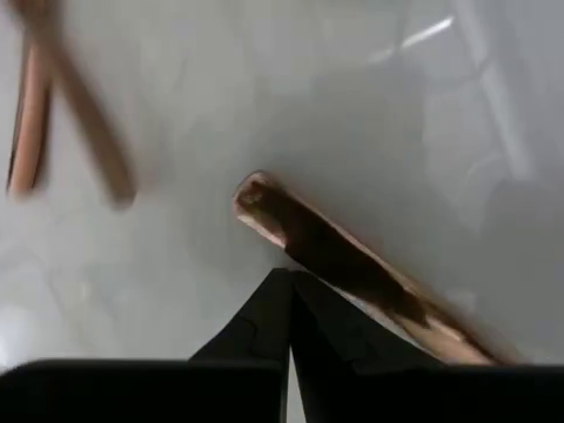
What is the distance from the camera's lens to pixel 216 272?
11.0 cm

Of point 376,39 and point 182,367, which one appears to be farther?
point 376,39

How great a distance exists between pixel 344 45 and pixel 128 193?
72 mm

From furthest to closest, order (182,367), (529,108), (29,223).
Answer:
(29,223) → (529,108) → (182,367)

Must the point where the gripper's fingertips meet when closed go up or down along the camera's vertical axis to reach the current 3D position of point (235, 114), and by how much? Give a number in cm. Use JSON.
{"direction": "up", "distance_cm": 4.5}

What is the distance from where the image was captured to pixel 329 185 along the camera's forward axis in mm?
101

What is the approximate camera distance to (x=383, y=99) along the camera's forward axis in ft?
0.313

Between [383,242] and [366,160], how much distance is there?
0.87 inches

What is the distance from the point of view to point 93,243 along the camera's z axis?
11.5cm

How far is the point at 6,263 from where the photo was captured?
0.124 m

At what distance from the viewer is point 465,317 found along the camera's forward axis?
0.102 meters

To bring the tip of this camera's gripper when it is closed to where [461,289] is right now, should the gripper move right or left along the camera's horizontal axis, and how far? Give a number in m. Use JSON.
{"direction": "right", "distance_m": 0.044}

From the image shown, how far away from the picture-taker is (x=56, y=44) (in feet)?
0.352

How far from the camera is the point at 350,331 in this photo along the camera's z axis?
0.223 ft

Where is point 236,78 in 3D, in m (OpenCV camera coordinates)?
(-0.012, -0.036, 0.101)

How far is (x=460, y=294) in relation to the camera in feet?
0.332

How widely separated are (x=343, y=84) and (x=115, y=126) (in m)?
0.066

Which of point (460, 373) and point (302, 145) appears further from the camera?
point (302, 145)

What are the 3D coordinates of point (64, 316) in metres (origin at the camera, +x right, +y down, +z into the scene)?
(-0.074, 0.036, 0.123)

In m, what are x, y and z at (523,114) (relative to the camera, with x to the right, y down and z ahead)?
(0.056, -0.022, 0.092)

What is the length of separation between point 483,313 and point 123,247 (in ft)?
0.336

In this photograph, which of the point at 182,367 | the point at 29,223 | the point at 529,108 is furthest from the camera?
the point at 29,223

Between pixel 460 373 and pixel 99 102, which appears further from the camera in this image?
pixel 99 102

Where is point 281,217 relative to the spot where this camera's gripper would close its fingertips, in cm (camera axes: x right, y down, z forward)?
(-0.2, -1.7, -0.6)

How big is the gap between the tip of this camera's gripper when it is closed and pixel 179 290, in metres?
0.034

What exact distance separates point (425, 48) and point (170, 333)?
10.6 centimetres
